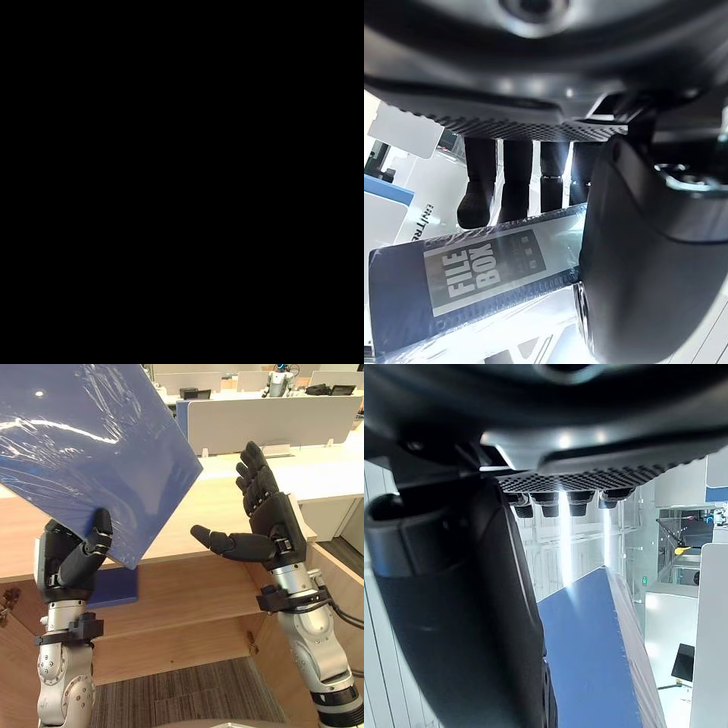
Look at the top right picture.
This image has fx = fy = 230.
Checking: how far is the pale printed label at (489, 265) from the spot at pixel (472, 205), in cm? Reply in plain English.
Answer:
4.4 cm or so.
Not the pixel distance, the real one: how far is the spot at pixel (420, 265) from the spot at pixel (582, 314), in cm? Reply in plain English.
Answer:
Estimated: 5.8 cm.
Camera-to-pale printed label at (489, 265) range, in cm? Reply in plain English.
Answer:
Depth: 7.8 cm.
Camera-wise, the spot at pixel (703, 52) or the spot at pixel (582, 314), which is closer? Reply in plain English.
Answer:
the spot at pixel (703, 52)
